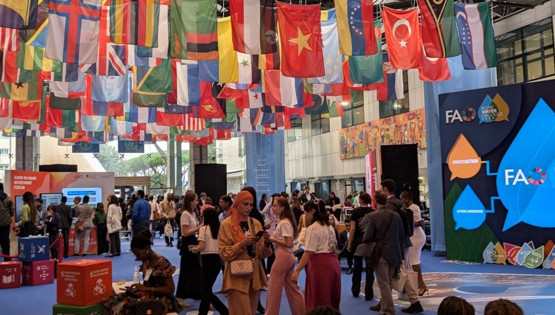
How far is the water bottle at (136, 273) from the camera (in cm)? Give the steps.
Endpoints: (135, 266), (135, 283)
Actual size ≈ 16.4 cm
Apparent size = 283 − 266 = 17 px
Focal length ≈ 530 px
Distance from the camera = focal length × actual size ÷ apparent size = 530 × 16.4 ÷ 17 = 511.3 cm
